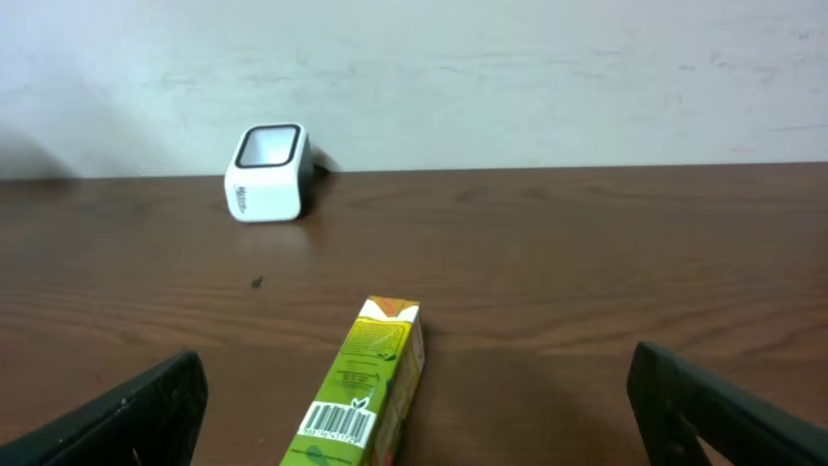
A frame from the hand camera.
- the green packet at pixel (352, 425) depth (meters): 0.202
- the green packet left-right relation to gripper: left
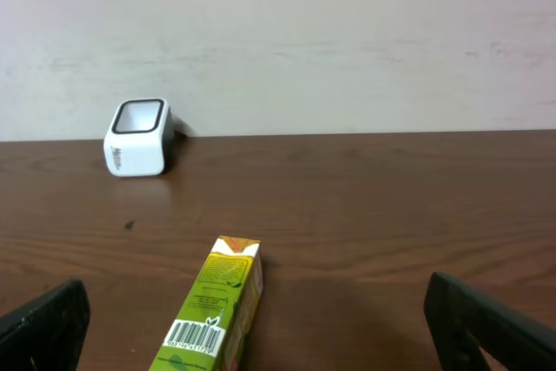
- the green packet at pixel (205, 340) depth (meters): 0.201
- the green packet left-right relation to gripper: left
